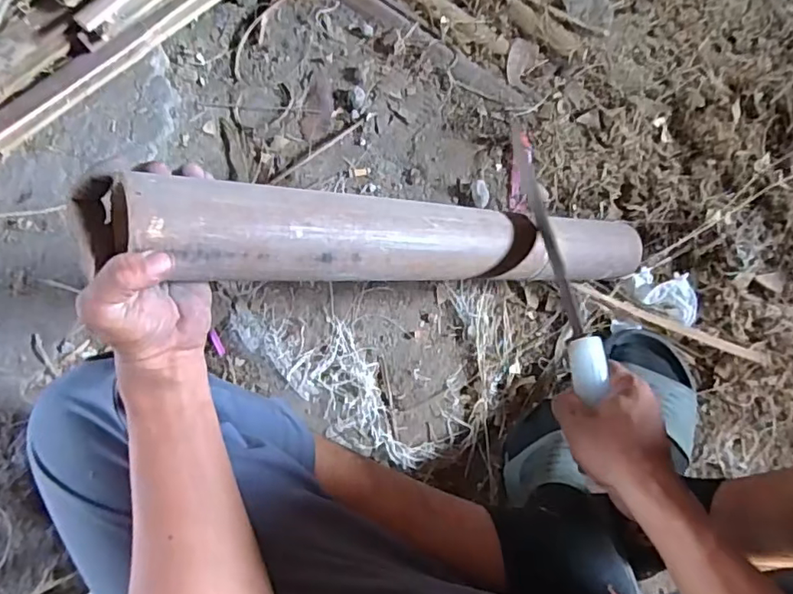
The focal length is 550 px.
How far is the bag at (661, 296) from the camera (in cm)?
70.6
